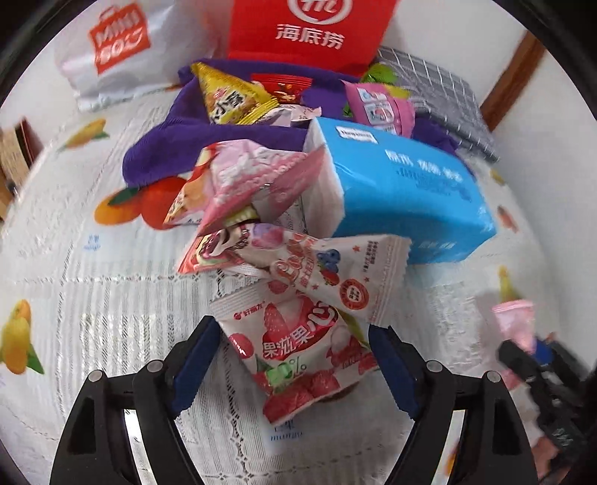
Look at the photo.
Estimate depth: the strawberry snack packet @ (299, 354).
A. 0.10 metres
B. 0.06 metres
A
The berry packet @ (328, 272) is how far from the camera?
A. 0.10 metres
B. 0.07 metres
A
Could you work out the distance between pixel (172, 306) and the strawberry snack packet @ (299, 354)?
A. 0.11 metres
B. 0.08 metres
B
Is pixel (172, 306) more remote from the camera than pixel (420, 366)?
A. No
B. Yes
B
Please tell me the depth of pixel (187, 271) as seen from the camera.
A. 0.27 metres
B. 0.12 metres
B
